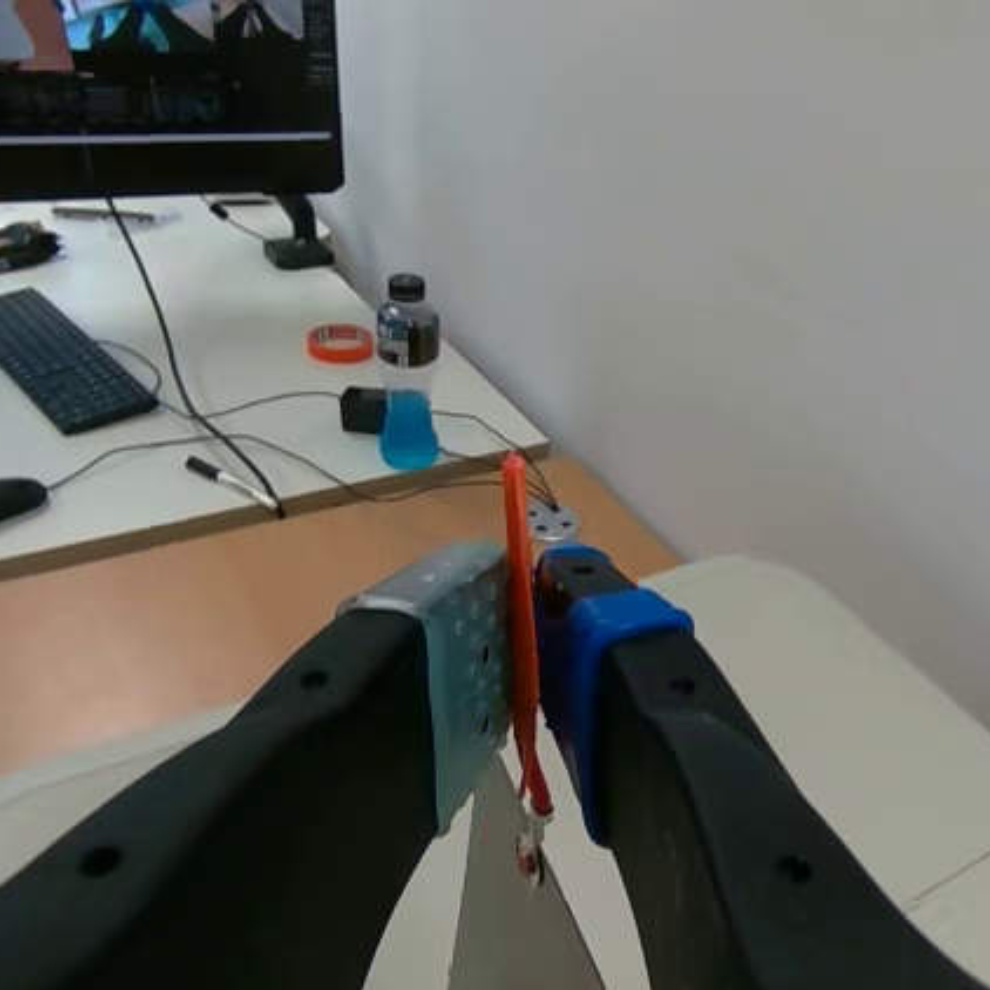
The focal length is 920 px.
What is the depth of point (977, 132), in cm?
61.1
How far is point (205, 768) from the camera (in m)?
0.074
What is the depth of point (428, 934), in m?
0.423
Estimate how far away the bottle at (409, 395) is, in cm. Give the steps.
Real size ≈ 22.1 cm
Edges: (409, 275), (409, 468)
Size in pixels = 468 - 275 = 193 px
Distance = focal length · real size / size in pixels = 920 · 22.1 / 193 = 105.3 cm
